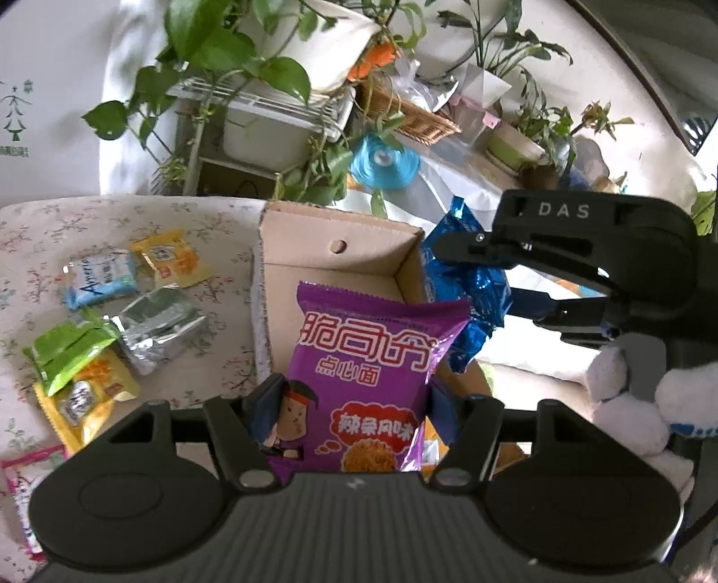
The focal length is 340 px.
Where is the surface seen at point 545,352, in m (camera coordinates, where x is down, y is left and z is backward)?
(0.147, -0.538, -0.833)

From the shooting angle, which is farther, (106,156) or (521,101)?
(521,101)

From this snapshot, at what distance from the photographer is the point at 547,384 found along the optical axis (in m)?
0.917

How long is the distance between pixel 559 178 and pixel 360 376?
0.822 meters

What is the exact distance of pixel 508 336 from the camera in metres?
0.770

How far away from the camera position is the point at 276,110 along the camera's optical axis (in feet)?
1.131

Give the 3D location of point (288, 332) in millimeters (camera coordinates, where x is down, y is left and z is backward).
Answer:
(31, 64, -315)

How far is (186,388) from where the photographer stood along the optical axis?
0.243 m

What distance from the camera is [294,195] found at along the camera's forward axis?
1.397ft

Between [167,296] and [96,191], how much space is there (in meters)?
0.246

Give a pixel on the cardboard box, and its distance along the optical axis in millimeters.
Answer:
[332, 264], 390 millimeters

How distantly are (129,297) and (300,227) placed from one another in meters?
0.189

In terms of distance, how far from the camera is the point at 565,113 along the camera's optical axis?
52.8 centimetres

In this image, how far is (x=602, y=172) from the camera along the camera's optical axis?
725 millimetres

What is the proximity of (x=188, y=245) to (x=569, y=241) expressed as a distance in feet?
1.143

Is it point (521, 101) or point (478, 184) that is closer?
point (478, 184)

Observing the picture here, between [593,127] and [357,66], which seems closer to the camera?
[357,66]

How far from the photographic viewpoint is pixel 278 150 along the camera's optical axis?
2.002ft

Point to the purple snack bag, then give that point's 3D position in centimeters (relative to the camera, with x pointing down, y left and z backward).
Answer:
(363, 367), at (2.6, -0.3, -12.9)
